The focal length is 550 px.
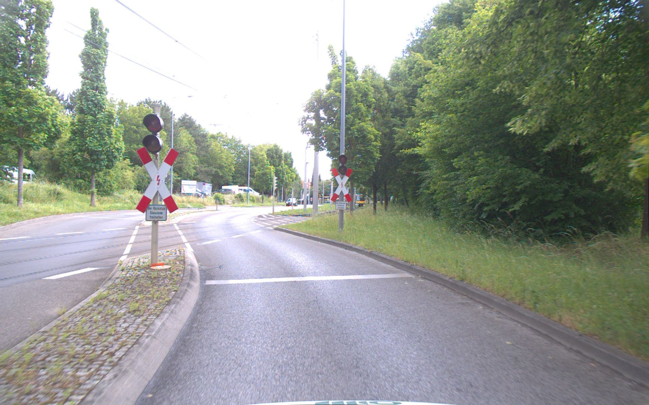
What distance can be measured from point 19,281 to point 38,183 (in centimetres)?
3879

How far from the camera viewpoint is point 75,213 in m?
32.8

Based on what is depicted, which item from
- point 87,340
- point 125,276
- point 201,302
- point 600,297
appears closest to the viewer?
point 87,340

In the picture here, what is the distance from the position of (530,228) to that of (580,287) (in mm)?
9839

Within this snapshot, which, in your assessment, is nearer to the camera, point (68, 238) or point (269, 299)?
point (269, 299)

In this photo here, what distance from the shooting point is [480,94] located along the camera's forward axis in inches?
568

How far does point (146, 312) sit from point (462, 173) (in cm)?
1655

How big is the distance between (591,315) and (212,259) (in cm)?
973

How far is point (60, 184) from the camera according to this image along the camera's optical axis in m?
47.7

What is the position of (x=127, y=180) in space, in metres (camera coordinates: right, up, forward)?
(-20.31, 1.80, 54.74)

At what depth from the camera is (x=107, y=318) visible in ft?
20.5

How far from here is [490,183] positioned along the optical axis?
15837 millimetres

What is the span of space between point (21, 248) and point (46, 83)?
17.2 m

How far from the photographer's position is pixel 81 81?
3751 centimetres

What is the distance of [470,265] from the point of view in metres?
11.0

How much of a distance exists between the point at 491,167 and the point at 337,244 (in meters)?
5.41

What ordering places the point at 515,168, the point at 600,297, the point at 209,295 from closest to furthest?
the point at 600,297, the point at 209,295, the point at 515,168

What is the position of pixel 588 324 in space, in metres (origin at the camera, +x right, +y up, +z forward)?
(2.74, -1.27, 5.79)

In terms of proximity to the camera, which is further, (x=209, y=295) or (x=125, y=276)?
(x=125, y=276)

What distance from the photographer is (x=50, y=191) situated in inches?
1625

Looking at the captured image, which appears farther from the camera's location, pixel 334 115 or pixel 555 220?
pixel 334 115

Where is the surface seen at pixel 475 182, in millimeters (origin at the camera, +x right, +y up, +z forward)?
(4753, 527, 17860)

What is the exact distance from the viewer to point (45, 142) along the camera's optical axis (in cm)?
2922
